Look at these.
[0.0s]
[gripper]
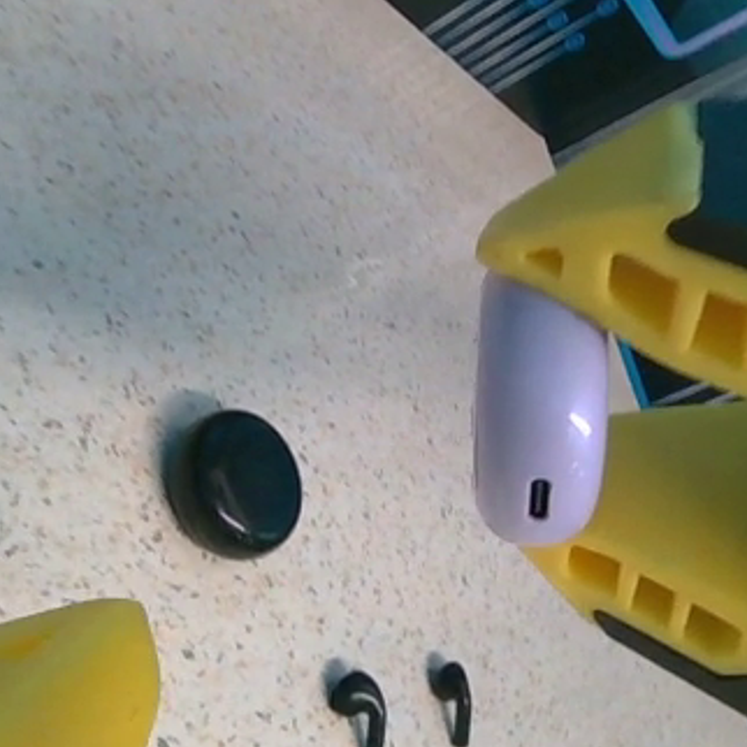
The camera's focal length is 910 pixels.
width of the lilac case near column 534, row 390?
0.8 in
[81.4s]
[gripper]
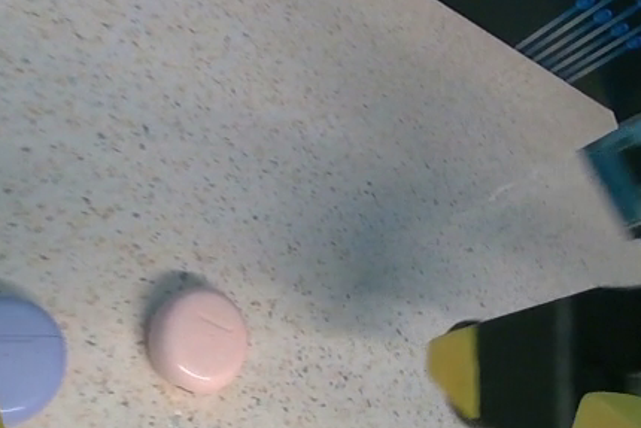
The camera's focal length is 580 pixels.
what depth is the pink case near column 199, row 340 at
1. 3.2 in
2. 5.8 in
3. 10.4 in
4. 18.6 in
3.
